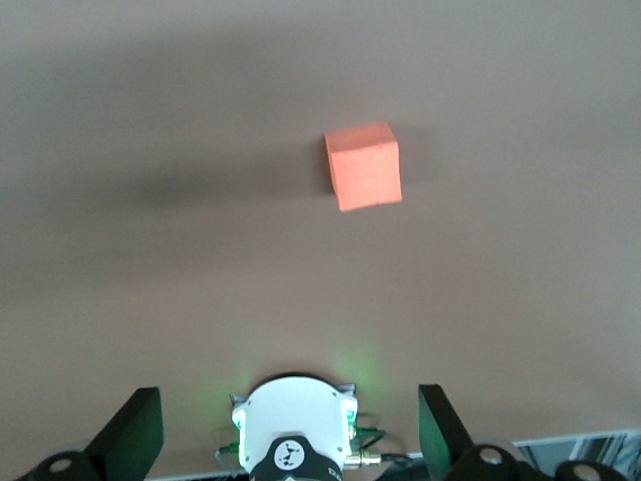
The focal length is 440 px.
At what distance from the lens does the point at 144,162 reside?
44.4 cm

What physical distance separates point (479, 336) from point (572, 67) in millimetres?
362

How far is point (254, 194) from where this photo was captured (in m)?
0.47

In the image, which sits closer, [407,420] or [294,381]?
[294,381]

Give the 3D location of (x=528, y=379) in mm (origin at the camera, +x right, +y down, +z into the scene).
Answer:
(321, 214, 671)

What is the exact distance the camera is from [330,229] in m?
0.50

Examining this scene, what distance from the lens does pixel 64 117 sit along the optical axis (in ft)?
1.36

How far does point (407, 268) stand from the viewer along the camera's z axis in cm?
53.9

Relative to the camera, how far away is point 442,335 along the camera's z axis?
60.8 cm

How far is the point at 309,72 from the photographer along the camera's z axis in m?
0.40

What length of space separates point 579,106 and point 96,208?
0.52 m

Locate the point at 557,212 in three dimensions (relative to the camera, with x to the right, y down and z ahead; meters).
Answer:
(0.274, -0.033, 0.502)

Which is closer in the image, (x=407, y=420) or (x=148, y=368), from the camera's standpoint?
(x=148, y=368)

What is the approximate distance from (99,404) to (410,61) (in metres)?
0.64

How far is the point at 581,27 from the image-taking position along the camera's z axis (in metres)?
0.39

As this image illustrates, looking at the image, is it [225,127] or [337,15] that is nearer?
[337,15]

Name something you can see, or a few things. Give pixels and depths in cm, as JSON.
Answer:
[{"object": "orange block", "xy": [364, 165], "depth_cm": 40.4}]

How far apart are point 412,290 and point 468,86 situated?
256mm
